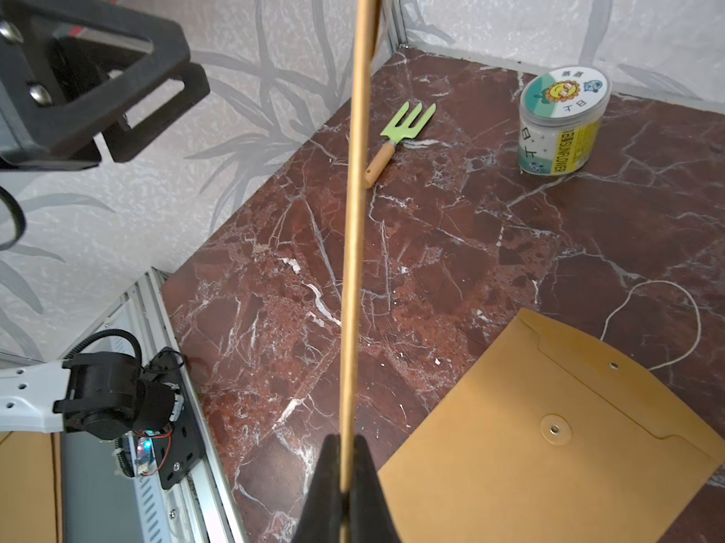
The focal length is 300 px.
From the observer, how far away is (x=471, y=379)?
1.103 ft

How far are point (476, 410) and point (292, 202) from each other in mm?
433

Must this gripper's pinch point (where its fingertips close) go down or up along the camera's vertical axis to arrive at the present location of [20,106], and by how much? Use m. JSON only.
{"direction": "up", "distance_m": 0.114}

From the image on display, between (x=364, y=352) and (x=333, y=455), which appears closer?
(x=333, y=455)

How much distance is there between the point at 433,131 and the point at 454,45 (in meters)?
0.231

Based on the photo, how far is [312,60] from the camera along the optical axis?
627 millimetres

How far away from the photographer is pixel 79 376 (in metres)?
0.340

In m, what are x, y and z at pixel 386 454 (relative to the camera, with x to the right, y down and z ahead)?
(0.025, 0.185, 0.333)

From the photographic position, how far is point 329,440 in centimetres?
8.9

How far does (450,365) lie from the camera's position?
35.3 cm

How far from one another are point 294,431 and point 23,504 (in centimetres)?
48.9

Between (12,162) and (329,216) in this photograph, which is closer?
(12,162)

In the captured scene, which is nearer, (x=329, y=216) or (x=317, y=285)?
(x=317, y=285)

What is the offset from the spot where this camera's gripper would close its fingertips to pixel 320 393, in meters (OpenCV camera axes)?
(-0.049, 0.094, 0.292)

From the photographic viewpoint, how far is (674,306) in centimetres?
31.3

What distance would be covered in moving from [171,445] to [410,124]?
0.604m

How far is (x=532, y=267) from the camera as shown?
0.372 m

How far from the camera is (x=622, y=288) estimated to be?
33.3cm

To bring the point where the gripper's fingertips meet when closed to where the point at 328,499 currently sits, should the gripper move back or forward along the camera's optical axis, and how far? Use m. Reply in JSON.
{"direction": "back", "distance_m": 0.027}

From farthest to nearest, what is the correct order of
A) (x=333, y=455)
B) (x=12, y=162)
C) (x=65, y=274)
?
(x=65, y=274) → (x=12, y=162) → (x=333, y=455)

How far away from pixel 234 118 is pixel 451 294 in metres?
0.518

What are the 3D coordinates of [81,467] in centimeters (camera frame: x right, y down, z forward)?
(-44.9, 29.3, 45.6)

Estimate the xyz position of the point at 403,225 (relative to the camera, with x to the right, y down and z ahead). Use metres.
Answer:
(0.058, -0.064, 0.461)

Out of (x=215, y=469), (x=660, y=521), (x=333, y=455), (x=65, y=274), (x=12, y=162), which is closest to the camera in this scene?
(x=333, y=455)

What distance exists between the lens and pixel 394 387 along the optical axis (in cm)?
36.1

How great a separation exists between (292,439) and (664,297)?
42.1cm

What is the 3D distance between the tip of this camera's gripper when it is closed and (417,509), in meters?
0.274
